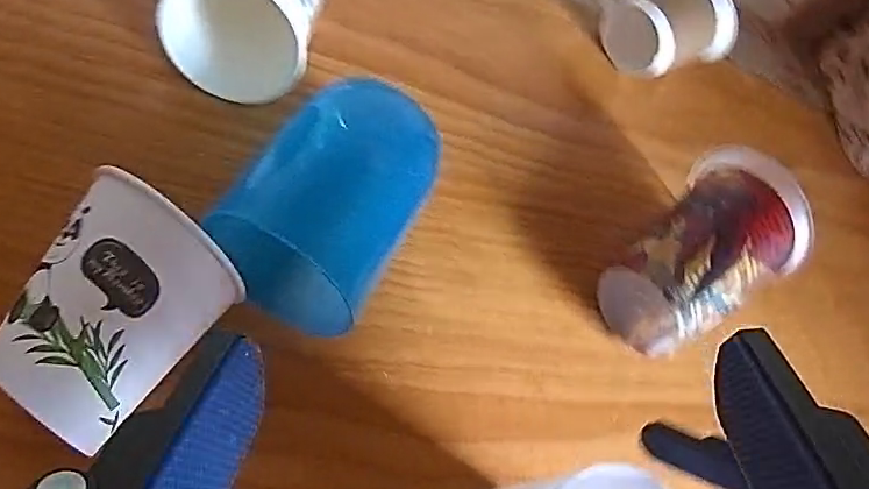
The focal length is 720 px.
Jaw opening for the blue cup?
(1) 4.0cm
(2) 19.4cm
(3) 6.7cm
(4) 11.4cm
3

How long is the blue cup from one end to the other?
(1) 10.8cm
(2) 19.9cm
1

